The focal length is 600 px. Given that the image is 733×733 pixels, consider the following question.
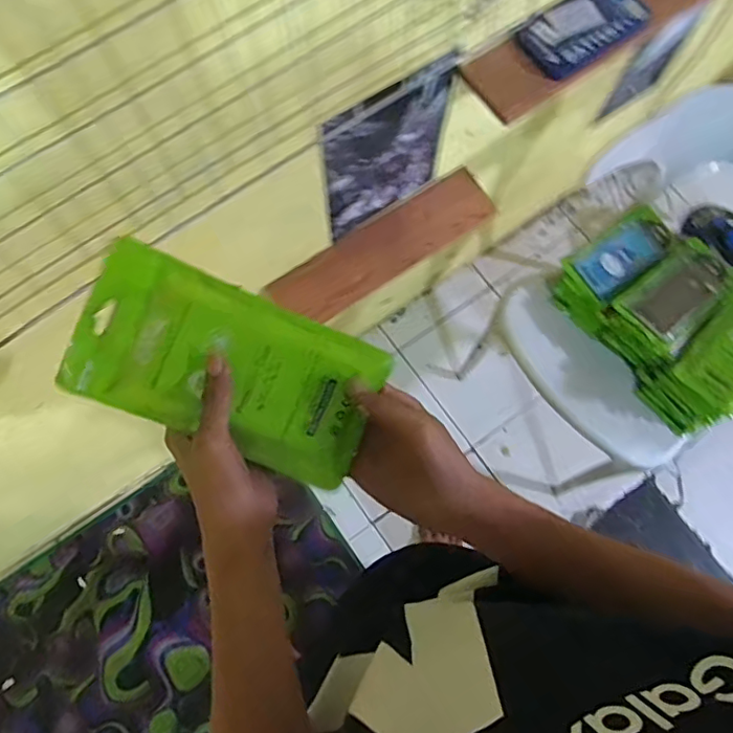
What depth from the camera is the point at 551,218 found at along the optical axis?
1.613 metres

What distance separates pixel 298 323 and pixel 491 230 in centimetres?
121.1

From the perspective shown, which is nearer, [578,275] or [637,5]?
[637,5]

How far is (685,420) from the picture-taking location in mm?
1000

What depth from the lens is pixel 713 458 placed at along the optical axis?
1560 millimetres

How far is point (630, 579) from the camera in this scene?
413mm

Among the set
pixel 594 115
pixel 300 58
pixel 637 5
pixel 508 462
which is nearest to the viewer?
pixel 300 58

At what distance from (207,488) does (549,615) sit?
25.5cm

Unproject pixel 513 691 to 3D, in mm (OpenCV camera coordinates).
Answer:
(100, 221, 406)

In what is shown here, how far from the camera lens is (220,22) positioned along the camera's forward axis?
0.484m

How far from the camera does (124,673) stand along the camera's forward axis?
125.5 centimetres

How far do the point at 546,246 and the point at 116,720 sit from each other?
1.499 meters

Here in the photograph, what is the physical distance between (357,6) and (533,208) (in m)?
1.083

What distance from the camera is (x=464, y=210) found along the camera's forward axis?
994mm

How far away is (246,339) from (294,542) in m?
0.991

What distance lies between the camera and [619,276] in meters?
1.029

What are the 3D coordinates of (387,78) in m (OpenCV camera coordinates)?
(0.023, -0.316, 0.654)

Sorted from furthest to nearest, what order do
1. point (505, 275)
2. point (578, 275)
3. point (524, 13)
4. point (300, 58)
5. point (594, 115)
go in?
point (505, 275), point (594, 115), point (578, 275), point (524, 13), point (300, 58)

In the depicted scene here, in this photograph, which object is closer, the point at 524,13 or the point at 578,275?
the point at 524,13

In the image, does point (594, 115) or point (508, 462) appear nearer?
point (594, 115)

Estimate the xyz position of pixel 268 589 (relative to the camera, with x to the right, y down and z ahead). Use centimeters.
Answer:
(-6.9, 15.6, 41.8)

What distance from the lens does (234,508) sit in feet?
1.337

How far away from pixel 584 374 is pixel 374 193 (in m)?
0.483
